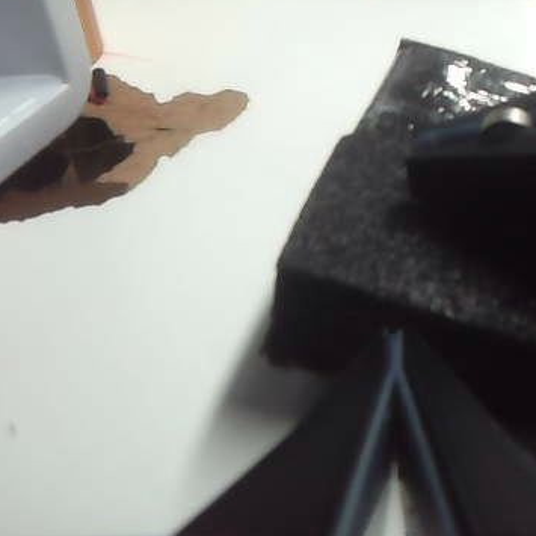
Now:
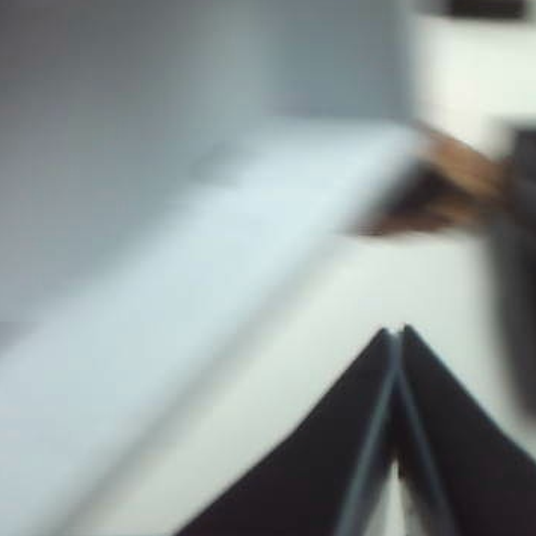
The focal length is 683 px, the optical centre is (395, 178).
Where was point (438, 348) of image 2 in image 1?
[79, 345]
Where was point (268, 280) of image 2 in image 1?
out of view
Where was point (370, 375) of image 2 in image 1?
on the gripper
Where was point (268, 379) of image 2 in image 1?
out of view
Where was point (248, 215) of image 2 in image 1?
out of view
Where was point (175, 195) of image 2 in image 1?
out of view
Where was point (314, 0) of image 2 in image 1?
out of view
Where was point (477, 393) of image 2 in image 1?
[121, 393]
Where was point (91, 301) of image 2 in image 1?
out of view
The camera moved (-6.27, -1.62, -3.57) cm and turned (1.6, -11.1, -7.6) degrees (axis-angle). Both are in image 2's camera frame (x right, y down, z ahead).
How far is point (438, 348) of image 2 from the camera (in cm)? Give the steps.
Same point in image 1: (79, 345)
Lens distortion: small
Without the rotation = (79, 345) rotated by (-1.6, 11.1, 7.6) degrees = (208, 321)
Disparity in x = 208 − 438 = -230 px
Pixels from centre = 208 − 395 = -187 px
Depth = (focal length × move right − pixels from centre × move ahead) ÷ disparity = (683 × (-6.27) − (-187) × (-3.57)) ÷ (-230) = (-4282.41 − 667.59) ÷ (-230) = -4950 ÷ (-230) = 21.5 cm
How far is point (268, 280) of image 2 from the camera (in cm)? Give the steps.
Same point in image 1: out of view, so can't triangulate
Depth ≈ 22.9 cm
